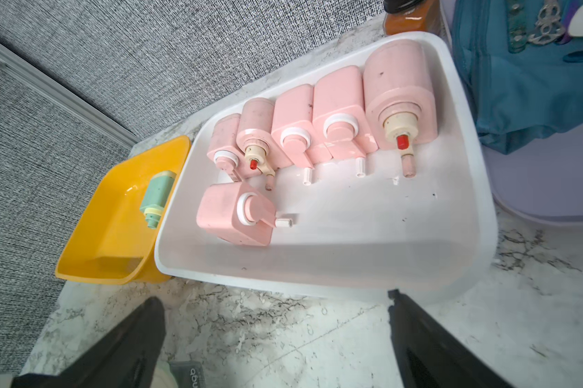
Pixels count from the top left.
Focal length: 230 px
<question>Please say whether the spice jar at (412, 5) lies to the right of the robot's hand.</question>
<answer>yes</answer>
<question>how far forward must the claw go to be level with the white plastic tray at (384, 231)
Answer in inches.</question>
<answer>Something like 4.9 inches.</answer>
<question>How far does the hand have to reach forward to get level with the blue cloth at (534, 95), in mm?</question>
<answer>132 millimetres along the approach axis.</answer>
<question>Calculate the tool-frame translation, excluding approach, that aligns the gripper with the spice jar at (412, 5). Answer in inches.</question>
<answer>Move 5.2 inches right and 5.1 inches up.</answer>
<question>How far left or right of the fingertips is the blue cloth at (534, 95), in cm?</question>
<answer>20.4 centimetres right, approximately.</answer>
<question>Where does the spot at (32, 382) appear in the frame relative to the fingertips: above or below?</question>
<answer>The spot at (32, 382) appears below the fingertips in the frame.</answer>
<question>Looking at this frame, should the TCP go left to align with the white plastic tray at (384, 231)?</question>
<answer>no</answer>
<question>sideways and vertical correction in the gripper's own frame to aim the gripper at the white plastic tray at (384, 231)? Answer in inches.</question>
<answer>Move 4.2 inches right and 2.3 inches down.</answer>
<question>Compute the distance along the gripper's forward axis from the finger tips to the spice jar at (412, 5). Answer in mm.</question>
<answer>Looks like 212 millimetres.</answer>
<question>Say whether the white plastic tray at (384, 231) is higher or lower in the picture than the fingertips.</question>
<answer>The white plastic tray at (384, 231) is higher in the picture.</answer>
